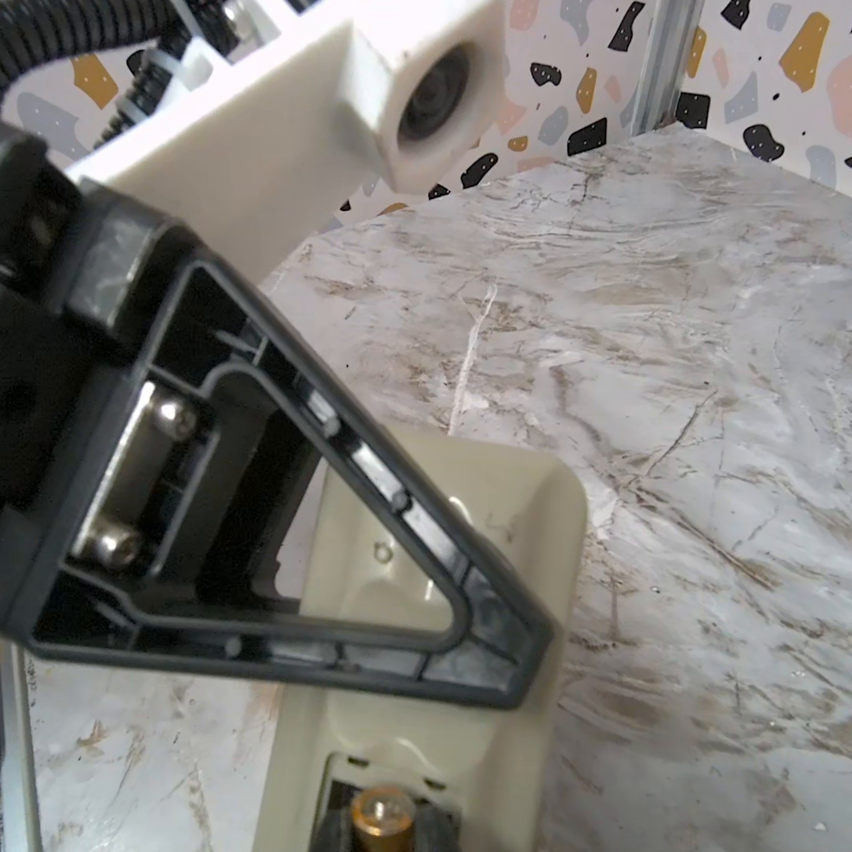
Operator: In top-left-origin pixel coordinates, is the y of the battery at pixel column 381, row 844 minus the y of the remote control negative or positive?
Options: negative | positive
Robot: positive
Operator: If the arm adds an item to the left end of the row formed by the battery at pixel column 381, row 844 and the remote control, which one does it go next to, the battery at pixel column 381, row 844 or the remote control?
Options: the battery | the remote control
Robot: the battery
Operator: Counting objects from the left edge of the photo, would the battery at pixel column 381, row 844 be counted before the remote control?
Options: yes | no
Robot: yes
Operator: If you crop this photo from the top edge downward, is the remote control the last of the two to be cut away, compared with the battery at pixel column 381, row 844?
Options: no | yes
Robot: no
